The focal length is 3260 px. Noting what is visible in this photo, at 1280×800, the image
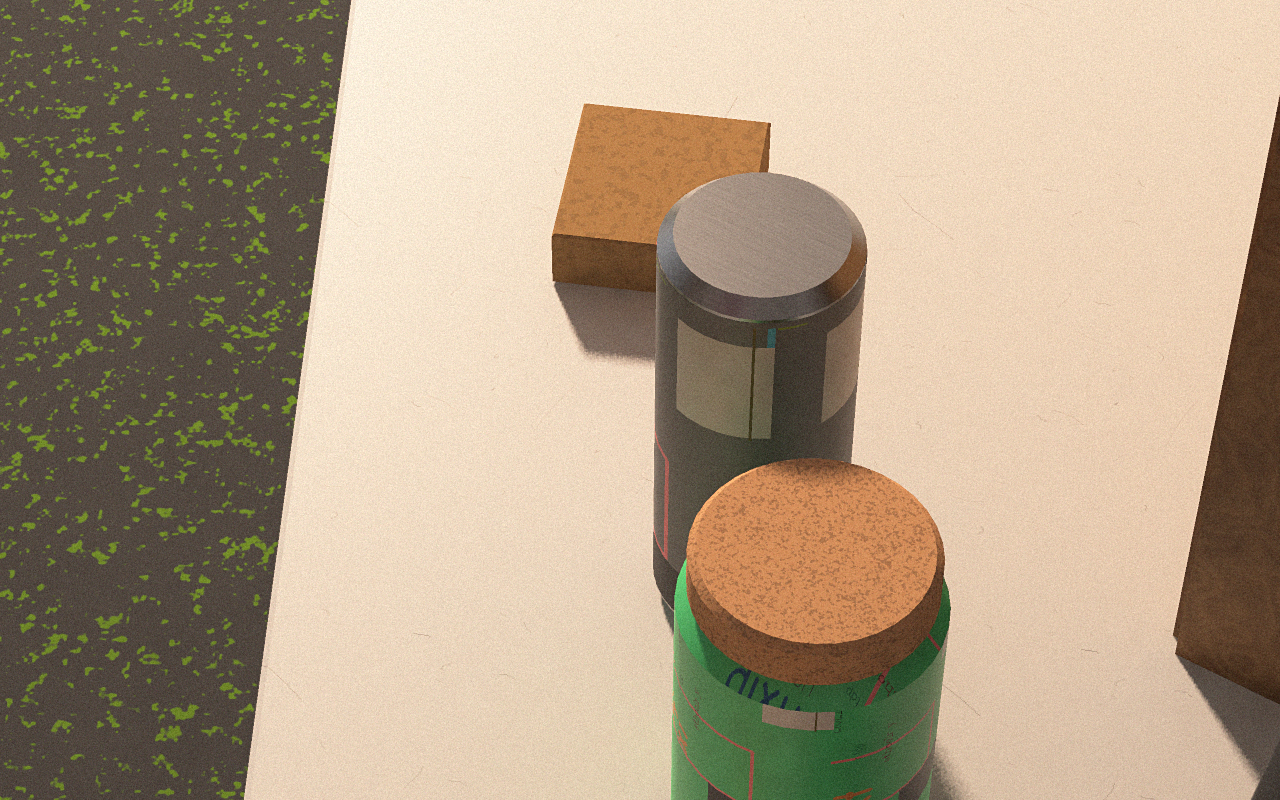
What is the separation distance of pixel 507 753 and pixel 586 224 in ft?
0.60

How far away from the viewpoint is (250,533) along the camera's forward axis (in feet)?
6.14

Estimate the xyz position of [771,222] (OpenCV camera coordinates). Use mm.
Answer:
(33, -45, 820)

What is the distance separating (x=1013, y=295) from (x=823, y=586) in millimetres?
246

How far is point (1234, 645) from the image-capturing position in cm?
88.0

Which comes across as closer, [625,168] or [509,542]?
[509,542]

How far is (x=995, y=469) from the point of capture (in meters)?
0.94

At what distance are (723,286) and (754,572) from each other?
0.252ft

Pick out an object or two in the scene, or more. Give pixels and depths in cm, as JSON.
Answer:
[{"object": "box", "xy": [640, 186], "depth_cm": 99.3}, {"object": "can", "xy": [750, 342], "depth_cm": 80.8}]

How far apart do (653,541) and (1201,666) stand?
6.08 inches

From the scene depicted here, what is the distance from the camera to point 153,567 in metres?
1.85

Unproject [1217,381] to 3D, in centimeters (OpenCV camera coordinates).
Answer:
(17.1, -0.5, 96.7)

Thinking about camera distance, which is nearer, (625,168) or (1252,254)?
(1252,254)

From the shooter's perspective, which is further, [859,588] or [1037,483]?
[1037,483]

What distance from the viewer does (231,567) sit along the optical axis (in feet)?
6.08

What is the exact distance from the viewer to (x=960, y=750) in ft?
2.87

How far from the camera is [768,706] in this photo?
2.523 feet

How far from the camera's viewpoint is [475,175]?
1026 mm
